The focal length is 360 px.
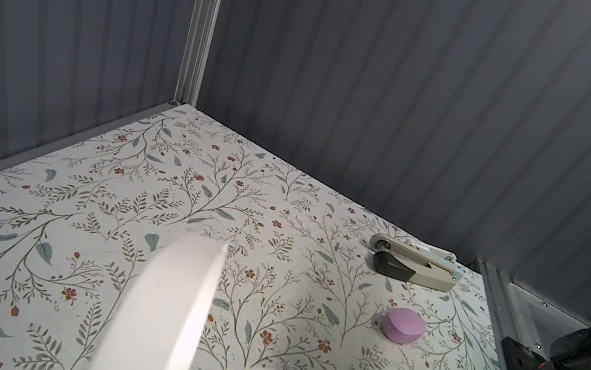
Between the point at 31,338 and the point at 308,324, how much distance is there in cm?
30.1

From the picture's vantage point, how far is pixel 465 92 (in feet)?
2.252

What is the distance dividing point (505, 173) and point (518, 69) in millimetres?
172

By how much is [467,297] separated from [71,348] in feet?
2.022

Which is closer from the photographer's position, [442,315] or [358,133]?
[442,315]

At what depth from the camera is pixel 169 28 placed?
0.697 metres

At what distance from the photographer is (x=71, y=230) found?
40.2 cm

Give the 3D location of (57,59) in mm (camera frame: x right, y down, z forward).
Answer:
(-336, -165, 486)

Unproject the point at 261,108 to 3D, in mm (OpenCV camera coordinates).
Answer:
(-78, -159, 813)

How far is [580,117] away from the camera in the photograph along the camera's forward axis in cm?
65.2

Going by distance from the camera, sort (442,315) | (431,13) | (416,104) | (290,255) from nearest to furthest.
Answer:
(290,255), (442,315), (431,13), (416,104)

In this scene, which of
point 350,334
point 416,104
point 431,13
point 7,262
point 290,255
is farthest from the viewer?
point 416,104

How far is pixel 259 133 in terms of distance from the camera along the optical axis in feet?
2.744

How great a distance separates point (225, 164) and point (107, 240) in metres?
0.289

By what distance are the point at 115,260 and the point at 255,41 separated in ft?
1.742

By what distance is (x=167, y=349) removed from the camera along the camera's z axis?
0.216 feet

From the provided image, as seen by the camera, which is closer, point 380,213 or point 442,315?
point 442,315

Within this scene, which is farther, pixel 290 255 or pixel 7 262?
pixel 290 255

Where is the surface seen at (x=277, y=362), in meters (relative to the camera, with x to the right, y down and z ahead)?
(-0.021, 0.185, 0.386)

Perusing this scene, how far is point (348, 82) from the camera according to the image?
2.425ft

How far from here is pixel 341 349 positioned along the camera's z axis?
1.438 ft

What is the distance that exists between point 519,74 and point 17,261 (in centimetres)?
77.3

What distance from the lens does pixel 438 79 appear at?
69.3cm
